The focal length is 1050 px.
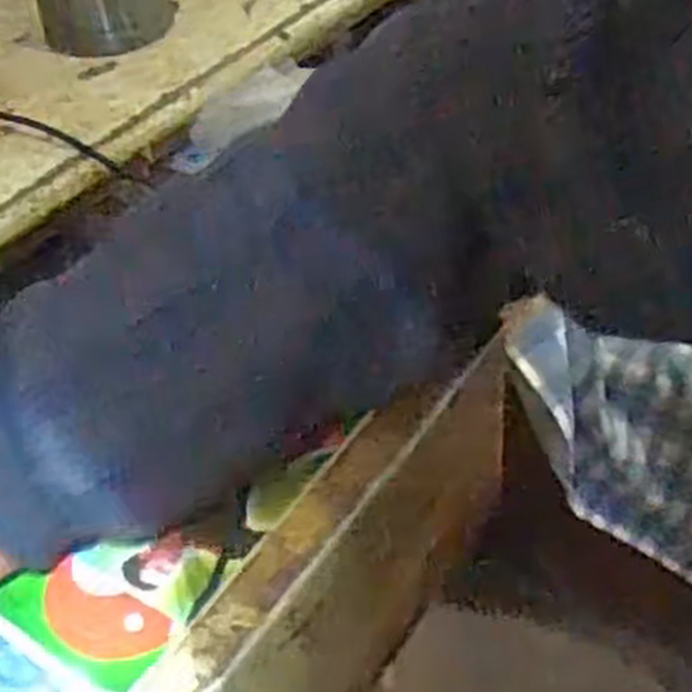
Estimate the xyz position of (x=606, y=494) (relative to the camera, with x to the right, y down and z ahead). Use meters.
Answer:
(0.226, 0.130, 0.954)

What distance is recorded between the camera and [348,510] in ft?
1.242

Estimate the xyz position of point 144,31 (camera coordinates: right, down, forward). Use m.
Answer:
(-0.111, -0.173, 0.566)

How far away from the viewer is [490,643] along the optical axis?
111.1 cm

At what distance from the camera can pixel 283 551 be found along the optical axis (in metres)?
0.363

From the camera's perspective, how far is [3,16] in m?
0.608

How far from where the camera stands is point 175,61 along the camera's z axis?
21.46 inches

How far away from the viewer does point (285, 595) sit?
354mm

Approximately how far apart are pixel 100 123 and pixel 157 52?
0.238 ft

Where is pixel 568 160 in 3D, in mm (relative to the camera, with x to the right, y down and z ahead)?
(83, -70, 403)

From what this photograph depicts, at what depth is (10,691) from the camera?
39.8cm

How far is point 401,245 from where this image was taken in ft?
1.419

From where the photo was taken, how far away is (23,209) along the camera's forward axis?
0.458 meters
